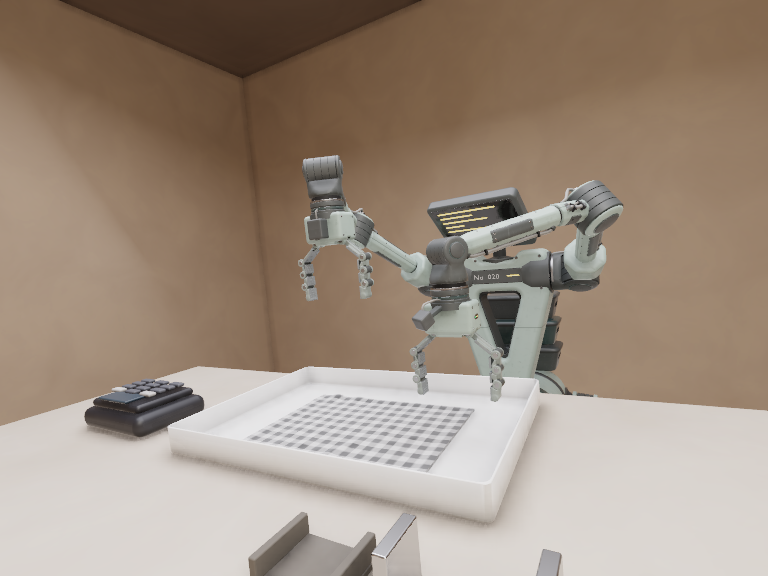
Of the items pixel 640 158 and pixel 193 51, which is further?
pixel 193 51

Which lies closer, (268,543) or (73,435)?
(268,543)

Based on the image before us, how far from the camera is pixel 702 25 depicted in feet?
6.38

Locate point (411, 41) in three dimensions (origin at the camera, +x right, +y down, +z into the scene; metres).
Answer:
(0.179, -1.602, 2.665)

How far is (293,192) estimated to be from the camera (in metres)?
3.28

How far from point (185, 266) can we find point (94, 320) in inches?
26.71

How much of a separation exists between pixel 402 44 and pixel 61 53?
199.4cm

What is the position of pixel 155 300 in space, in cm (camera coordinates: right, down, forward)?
(-150.7, 8.2, 270.3)

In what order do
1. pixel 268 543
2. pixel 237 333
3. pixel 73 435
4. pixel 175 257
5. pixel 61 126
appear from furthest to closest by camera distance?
pixel 237 333 → pixel 175 257 → pixel 61 126 → pixel 73 435 → pixel 268 543

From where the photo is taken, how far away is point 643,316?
7.166ft

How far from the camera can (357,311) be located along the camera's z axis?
3.09 meters

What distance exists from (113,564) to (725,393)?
2567mm

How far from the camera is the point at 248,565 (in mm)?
435

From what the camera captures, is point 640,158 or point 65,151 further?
point 65,151

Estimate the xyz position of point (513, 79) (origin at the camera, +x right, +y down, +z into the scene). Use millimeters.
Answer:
(753, -1212, 2383)

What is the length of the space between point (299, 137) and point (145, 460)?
289.5cm

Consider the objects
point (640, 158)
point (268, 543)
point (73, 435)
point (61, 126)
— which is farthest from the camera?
point (61, 126)

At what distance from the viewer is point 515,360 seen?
1.18m

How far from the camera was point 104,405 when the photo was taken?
0.88 m

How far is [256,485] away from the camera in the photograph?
597mm

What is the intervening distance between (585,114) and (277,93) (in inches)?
89.79

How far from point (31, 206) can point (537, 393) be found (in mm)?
2624

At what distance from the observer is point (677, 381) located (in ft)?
7.02
